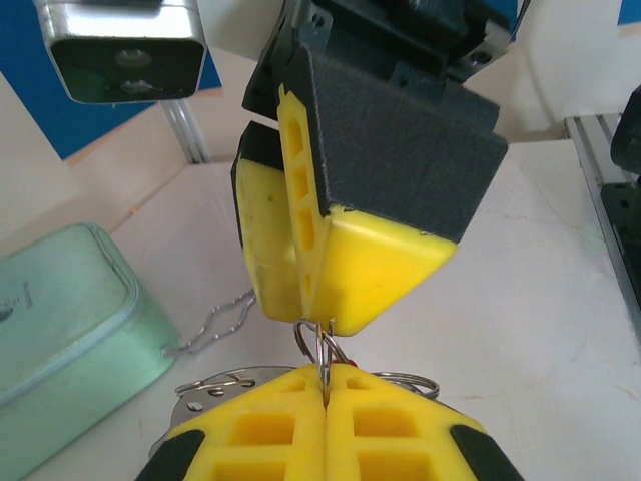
Question: How far forward along the gripper's axis does the mint-green zip case at (85,335) sit relative to the gripper's fingertips? In inches, please. Just the number.
Answer: 7.4

Question: What's the left-right separation from the fingertips to the mint-green zip case at (85,335)? In inches, please. Just the number. Count right as positive.
Answer: -7.9

